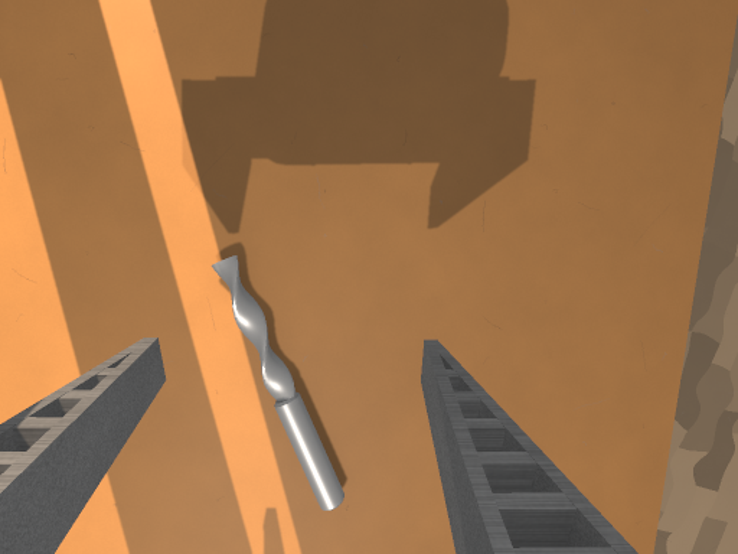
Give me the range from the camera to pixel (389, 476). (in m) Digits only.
0.195
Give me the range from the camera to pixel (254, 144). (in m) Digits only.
0.180
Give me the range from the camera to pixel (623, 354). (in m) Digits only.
0.201
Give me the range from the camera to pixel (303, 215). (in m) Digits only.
0.184
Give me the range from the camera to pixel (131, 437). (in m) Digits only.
0.183
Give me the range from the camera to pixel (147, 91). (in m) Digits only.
0.175
